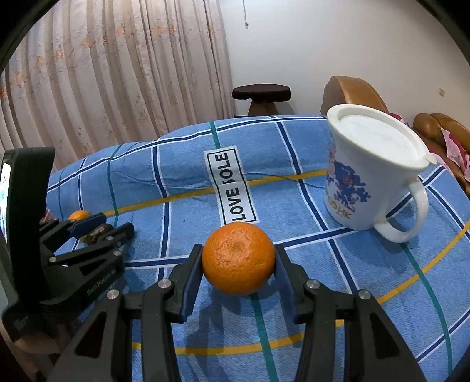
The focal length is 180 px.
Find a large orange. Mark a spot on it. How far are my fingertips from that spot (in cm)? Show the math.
Where the fingertips would meet: at (238, 252), depth ≈ 12.9 cm
Large orange: at (238, 257), depth ≈ 9.5 cm
Ahead = object depth - fingertip depth = 9.5 - 12.9 = -3.4 cm
Right of the fingertips ≈ 0.0 cm
Down from the fingertips ≈ -0.6 cm
Total distance = sqrt(ahead^2 + right^2 + down^2) = sqrt((-3.4)^2 + 0.0^2 + (-0.6)^2) = 3.5 cm
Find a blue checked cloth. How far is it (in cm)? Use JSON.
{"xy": [232, 338], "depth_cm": 9.9}
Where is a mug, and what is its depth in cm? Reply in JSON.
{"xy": [377, 157], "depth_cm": 8.5}
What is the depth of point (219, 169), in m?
0.191
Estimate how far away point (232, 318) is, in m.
0.111
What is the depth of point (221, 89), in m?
1.817
